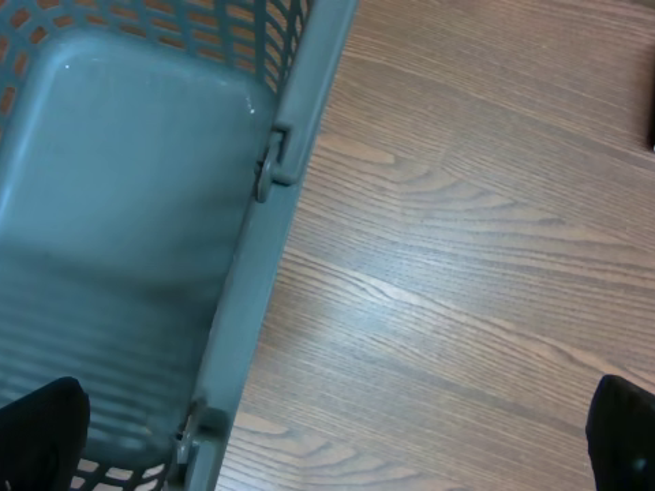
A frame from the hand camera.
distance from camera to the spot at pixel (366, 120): 0.445 m
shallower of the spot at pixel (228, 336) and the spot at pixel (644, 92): the spot at pixel (228, 336)
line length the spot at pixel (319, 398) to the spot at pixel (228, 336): 0.296 m
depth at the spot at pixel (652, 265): 0.457 m
